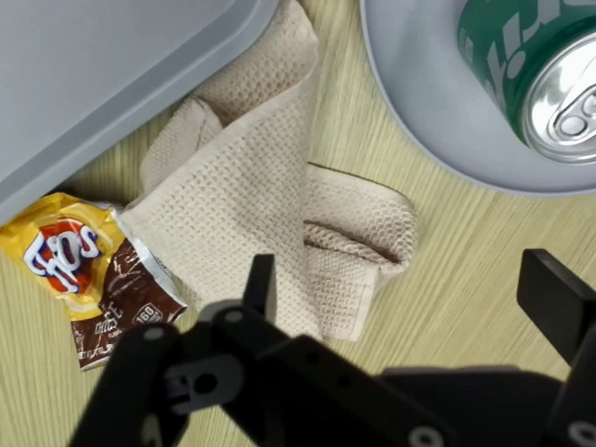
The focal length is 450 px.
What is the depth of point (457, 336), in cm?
39.8
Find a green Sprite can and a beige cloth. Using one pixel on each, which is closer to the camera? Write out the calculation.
Green Sprite can: pixel (572, 61), depth: about 15.7 cm
Beige cloth: pixel (238, 200), depth: about 24.5 cm
Comparison: 15.7 < 24.5
Closer: green Sprite can
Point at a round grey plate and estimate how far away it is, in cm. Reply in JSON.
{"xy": [447, 115], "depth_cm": 27.5}
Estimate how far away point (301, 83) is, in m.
0.23
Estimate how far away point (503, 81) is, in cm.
18.1
